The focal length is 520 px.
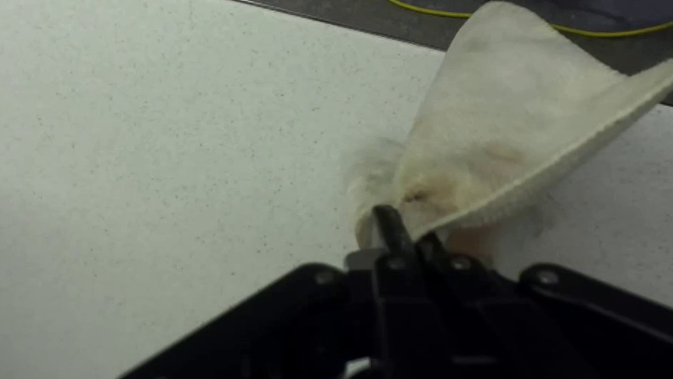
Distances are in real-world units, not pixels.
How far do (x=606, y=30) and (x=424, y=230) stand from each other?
1.26m

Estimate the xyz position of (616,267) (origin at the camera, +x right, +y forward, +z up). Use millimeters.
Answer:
(218, 429, -61)

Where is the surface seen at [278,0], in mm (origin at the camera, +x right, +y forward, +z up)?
(-156, 1369, 504)

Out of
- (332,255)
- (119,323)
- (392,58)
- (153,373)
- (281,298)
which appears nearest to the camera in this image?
(153,373)

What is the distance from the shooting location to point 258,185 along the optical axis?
0.49 meters

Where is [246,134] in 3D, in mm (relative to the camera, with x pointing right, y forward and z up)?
(-84, 480, 51)

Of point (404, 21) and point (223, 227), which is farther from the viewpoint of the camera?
point (404, 21)

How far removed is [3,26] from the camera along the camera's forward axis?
516 millimetres

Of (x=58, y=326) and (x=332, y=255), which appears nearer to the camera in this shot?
(x=332, y=255)

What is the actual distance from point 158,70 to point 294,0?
955 mm

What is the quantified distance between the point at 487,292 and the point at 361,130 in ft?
1.13

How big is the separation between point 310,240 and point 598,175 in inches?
9.52

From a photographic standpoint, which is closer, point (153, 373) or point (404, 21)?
point (153, 373)

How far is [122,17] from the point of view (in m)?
0.48

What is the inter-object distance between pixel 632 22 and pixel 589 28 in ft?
0.28

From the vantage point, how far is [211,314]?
0.53 meters

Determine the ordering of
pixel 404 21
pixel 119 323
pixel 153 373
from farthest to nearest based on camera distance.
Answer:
1. pixel 404 21
2. pixel 119 323
3. pixel 153 373

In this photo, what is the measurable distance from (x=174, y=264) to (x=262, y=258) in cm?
9.7

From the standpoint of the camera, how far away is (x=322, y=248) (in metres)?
0.48

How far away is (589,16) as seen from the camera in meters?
1.21

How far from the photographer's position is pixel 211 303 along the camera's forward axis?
0.53 meters

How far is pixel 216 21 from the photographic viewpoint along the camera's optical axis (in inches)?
18.33

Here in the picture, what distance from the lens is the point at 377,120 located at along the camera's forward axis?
0.45 meters
